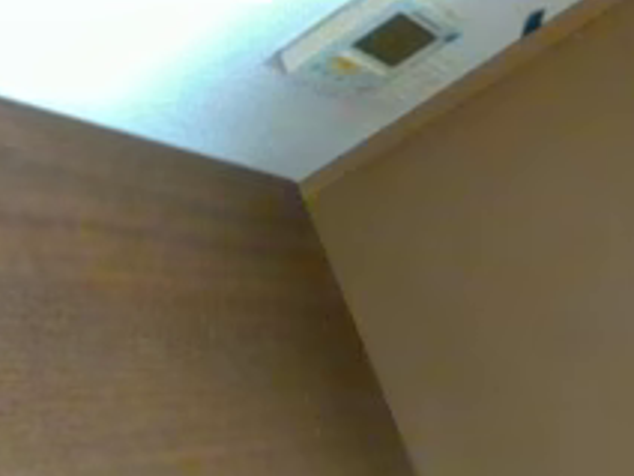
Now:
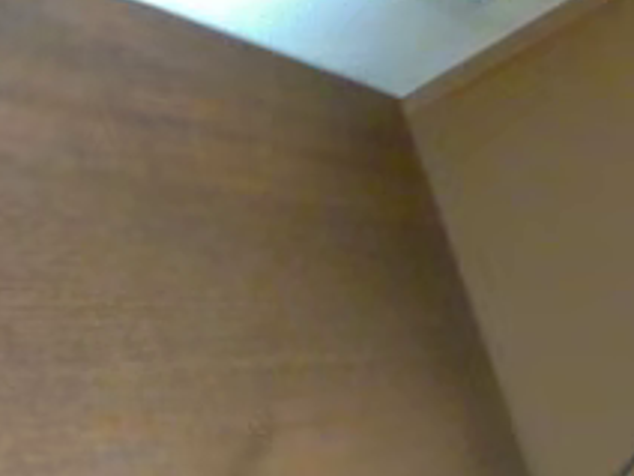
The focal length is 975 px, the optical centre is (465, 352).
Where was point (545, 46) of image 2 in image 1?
[436, 127]
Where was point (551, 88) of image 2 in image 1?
[444, 167]
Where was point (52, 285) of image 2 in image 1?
out of view
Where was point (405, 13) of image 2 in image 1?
[294, 103]
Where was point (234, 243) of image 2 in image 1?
[129, 339]
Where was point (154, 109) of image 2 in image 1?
[41, 210]
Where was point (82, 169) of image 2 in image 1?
out of view
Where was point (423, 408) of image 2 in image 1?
out of view
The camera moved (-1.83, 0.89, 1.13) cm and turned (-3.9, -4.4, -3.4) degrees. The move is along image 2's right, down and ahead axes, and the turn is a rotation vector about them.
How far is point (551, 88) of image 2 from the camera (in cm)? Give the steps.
In image 1: (444, 167)
Lens distortion: small
Without the rotation = (444, 167) rotated by (3.9, 4.4, 3.4) degrees = (532, 98)
Disparity in x = 532 - 551 = -19 px
Pixels from centre = 532 - 465 = 67 px
Depth = (focal length · move right - pixels from centre · move ahead) / disparity = (975 · (-1.83) - 67 · 1.13) / (-19) = (-1784.25 - 75.71) / (-19) = -1859.96 / (-19) = 97.9 cm
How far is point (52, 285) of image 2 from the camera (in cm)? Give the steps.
In image 1: out of view, so can't triangulate
Estimated depth ≈ 55.1 cm
